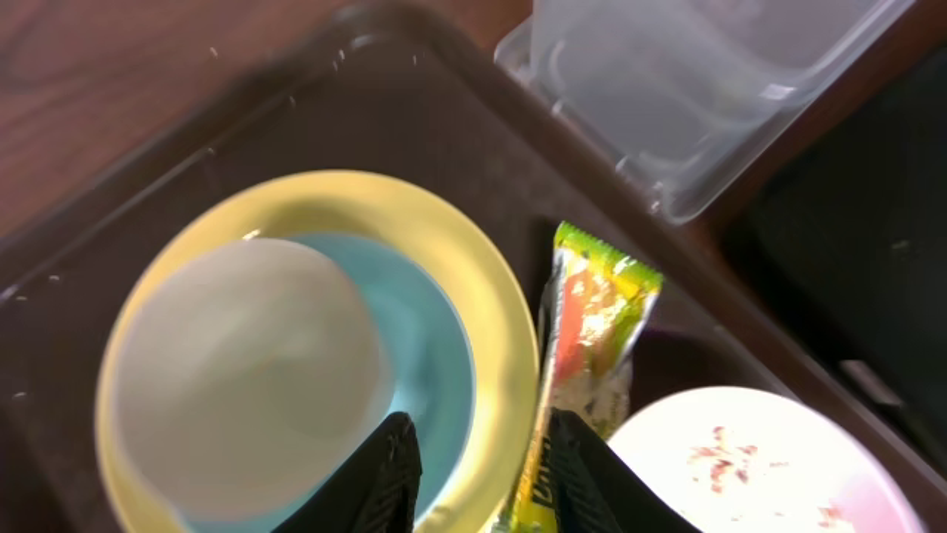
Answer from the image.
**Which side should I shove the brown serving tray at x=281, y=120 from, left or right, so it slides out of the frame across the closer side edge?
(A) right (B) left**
(A) right

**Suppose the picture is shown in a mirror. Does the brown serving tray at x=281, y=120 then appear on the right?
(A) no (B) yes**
(B) yes

